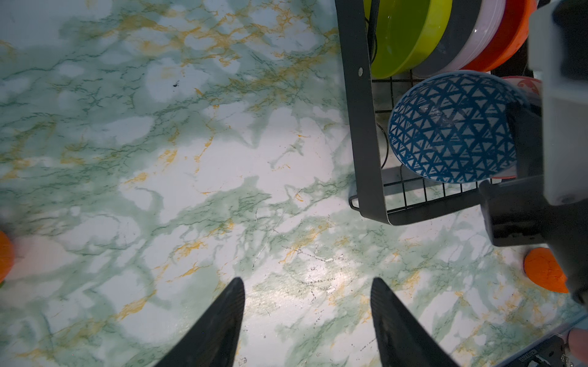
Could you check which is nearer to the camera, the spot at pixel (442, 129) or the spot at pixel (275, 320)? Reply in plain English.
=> I'd say the spot at pixel (442, 129).
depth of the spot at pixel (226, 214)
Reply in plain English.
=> That's 23.2 cm.
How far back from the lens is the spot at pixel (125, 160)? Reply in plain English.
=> The spot at pixel (125, 160) sits about 20.5 cm away.
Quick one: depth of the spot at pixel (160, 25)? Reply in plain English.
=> 21.6 cm from the camera.
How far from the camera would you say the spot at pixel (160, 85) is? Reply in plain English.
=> The depth is 21.5 cm.
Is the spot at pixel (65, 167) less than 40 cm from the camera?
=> Yep
